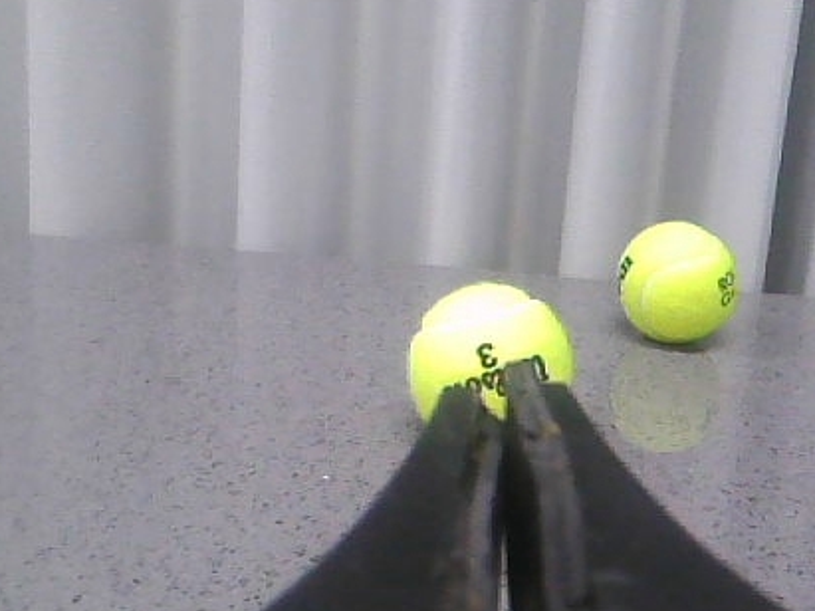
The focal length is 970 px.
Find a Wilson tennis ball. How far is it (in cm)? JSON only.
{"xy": [486, 326], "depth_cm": 37.4}
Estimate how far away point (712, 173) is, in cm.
66.4
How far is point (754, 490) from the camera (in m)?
0.385
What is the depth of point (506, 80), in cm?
65.7
